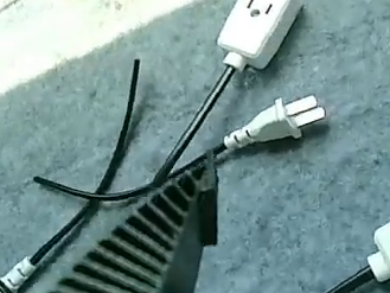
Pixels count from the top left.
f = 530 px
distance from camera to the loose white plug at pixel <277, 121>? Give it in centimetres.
The depth is 27.4 centimetres.
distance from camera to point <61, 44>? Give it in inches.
13.7 inches, roughly.
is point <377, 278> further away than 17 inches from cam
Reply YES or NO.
NO
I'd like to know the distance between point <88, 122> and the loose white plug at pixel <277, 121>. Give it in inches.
Roughly 4.6 inches in a straight line.
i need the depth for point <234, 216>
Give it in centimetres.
I'd estimate 27.6 centimetres.
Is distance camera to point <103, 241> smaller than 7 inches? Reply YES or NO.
YES
